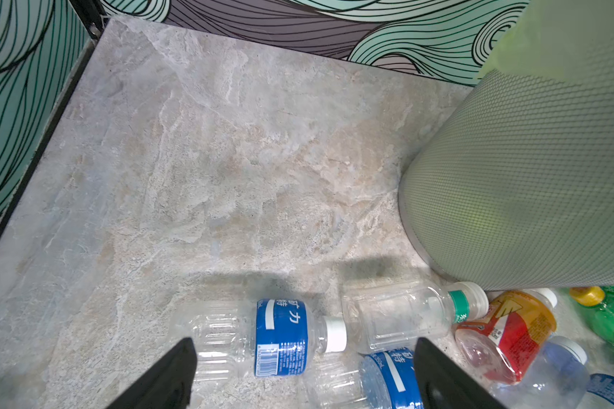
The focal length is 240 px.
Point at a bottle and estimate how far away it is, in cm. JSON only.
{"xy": [500, 341], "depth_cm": 25.2}
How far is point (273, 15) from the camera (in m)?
0.405
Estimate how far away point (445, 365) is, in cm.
7.7
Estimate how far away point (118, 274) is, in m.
0.257
